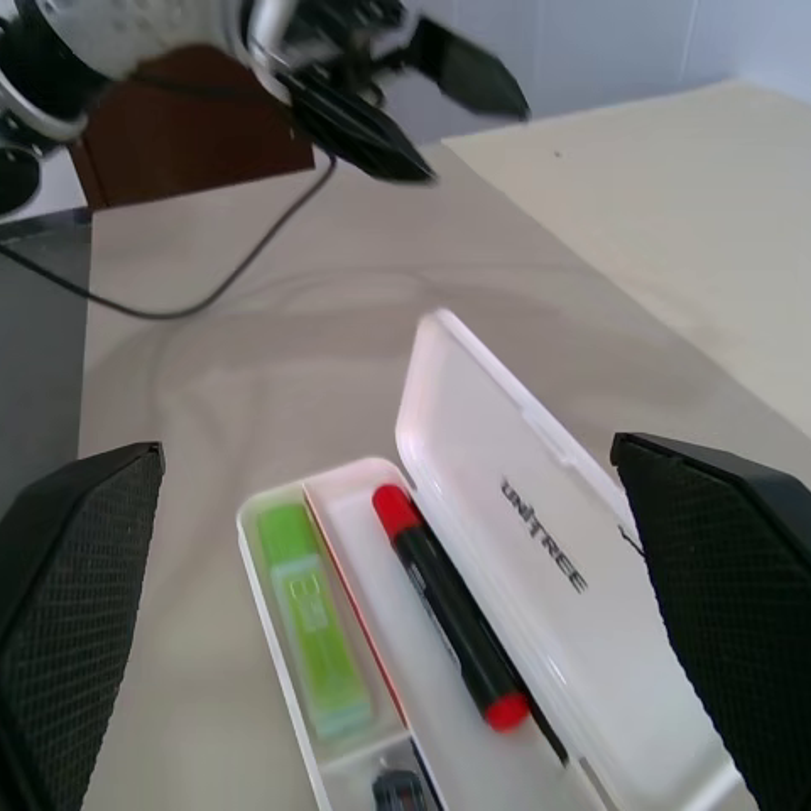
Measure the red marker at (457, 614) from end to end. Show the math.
True size ≈ 12.3 cm
Edge pixels: (390, 485), (516, 726)
Size in pixels = sqrt((516 - 390)^2 + (726 - 485)^2) = 272 px
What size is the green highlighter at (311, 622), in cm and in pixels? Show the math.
True size ≈ 10.8 cm
Edge pixels: (275, 507), (347, 733)
Size in pixels = sqrt((347 - 275)^2 + (733 - 507)^2) = 237 px
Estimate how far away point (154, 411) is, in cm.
41.8
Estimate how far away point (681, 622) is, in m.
0.082
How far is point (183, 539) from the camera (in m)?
0.346
